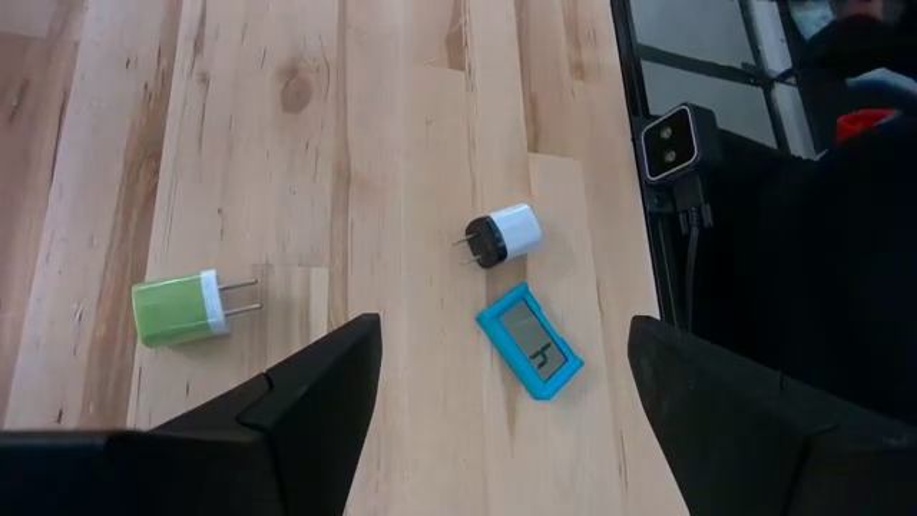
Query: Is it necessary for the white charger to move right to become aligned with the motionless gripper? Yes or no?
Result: No.
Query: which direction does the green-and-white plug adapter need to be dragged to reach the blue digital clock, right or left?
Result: Right.
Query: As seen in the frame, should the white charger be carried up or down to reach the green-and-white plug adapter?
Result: Down.
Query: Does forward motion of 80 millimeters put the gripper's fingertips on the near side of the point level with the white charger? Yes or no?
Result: Yes.
